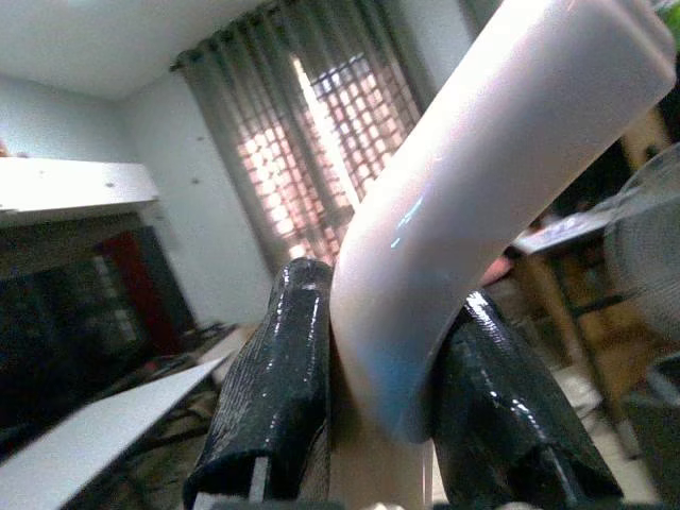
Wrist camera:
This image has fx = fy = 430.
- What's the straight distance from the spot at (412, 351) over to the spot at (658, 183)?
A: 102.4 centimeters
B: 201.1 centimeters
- A: 102.4 centimeters
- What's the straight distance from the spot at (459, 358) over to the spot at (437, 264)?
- 1.4 centimeters.
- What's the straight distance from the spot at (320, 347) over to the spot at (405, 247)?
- 1.9 centimeters.
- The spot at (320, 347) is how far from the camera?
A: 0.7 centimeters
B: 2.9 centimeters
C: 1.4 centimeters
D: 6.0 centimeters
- D: 6.0 centimeters
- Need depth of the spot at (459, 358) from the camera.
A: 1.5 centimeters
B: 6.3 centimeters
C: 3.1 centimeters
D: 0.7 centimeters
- B: 6.3 centimeters
